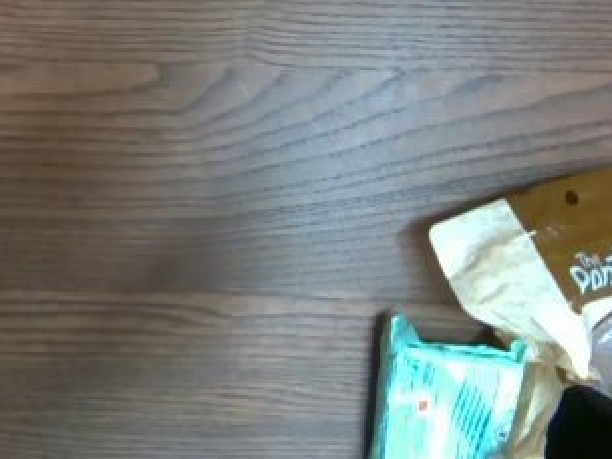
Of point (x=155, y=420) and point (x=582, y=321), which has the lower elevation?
Point (x=155, y=420).
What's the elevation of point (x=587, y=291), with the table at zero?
54 millimeters.
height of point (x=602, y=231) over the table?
38 millimeters.
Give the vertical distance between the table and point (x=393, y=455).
24 millimeters.
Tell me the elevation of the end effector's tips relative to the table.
253 millimeters.
